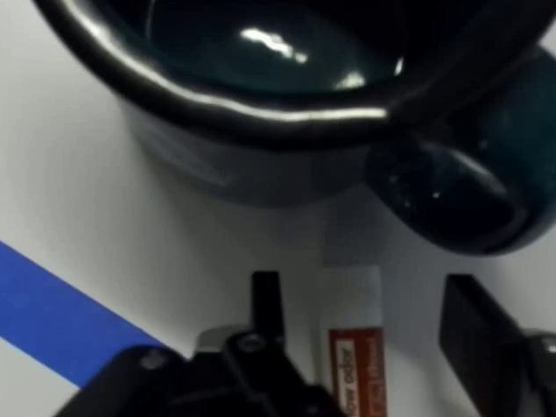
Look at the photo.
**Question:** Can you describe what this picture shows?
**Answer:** A close-up view of a dark, glossy mug on a white surface, with black gripper fingers at the bottom edge, a white and reddish-brown item with printed text between them, and a blue strip on the left.

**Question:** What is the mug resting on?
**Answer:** A white surface.

**Question:** Length of the straight line joining the point at column 309, row 55 and the point located at column 355, row 378?
**Answer:** Roughly 3.8 in

**Question:** What's the range from the camera to the point located at column 355, row 378?
**Answer:** Roughly 7.4 in

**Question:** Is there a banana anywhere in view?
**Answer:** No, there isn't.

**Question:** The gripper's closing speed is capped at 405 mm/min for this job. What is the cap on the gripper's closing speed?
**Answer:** 405 mm/min

